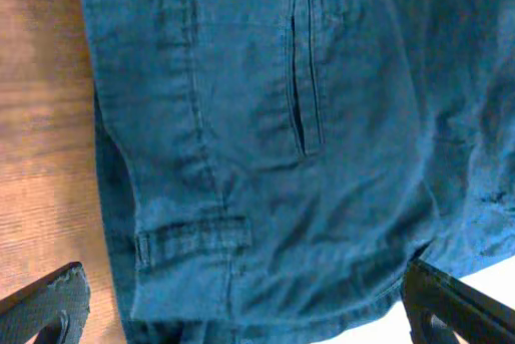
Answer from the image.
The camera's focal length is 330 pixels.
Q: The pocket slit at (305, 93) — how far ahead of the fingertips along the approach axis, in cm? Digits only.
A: 10.7
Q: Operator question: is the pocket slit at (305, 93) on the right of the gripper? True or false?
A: True
